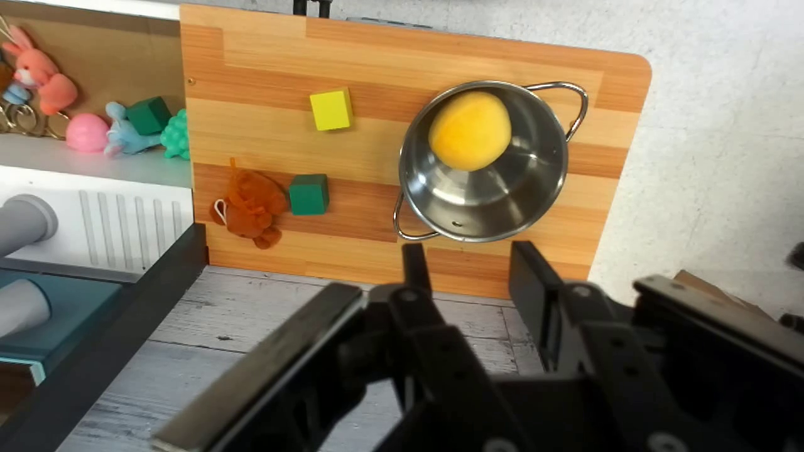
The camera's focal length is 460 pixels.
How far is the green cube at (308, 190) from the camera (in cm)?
42.5
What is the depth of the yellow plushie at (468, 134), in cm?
35.0
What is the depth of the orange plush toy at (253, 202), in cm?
43.2
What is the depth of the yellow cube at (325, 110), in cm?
37.7
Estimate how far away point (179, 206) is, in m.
0.457
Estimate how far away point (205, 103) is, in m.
0.410
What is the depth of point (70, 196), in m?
0.462
